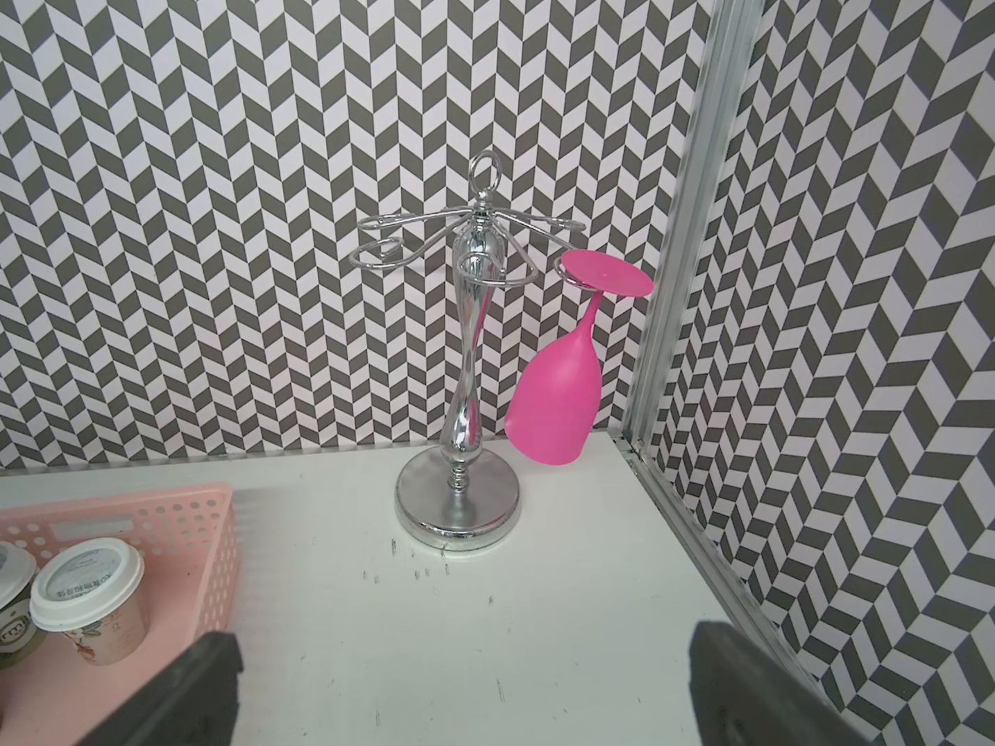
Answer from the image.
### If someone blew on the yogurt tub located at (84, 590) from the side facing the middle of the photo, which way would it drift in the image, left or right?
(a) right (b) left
b

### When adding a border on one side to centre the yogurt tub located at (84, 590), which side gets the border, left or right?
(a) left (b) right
a

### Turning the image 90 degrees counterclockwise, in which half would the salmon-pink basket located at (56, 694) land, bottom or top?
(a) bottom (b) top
a

